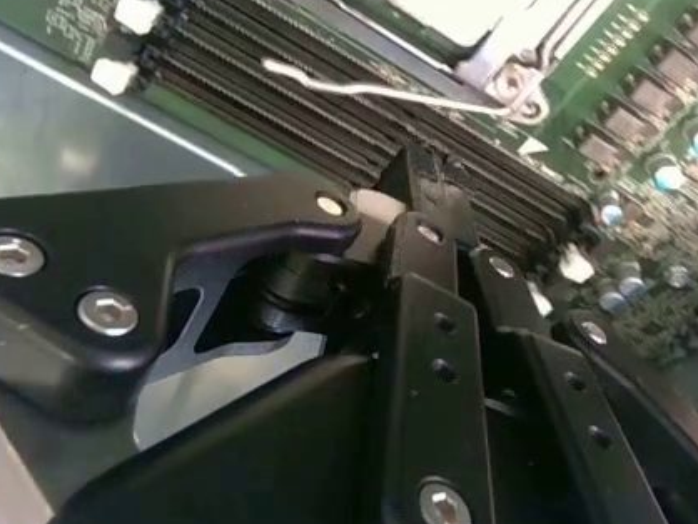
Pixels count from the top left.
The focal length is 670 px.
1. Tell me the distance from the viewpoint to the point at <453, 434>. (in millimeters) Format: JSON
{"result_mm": 73}
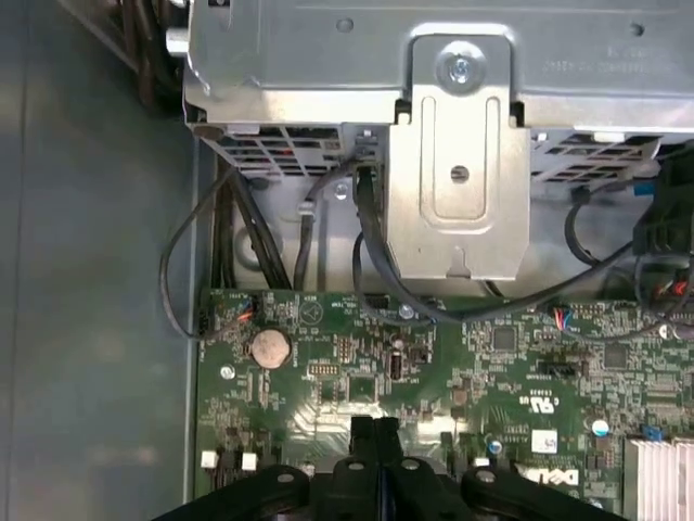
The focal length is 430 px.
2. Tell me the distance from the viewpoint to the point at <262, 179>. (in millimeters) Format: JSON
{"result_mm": 242}
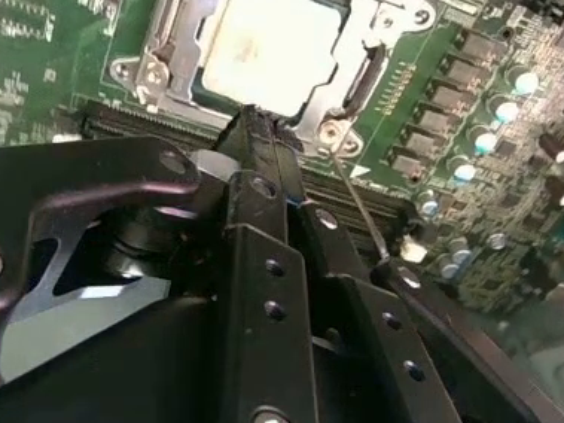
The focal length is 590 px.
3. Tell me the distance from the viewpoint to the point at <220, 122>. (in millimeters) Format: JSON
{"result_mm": 226}
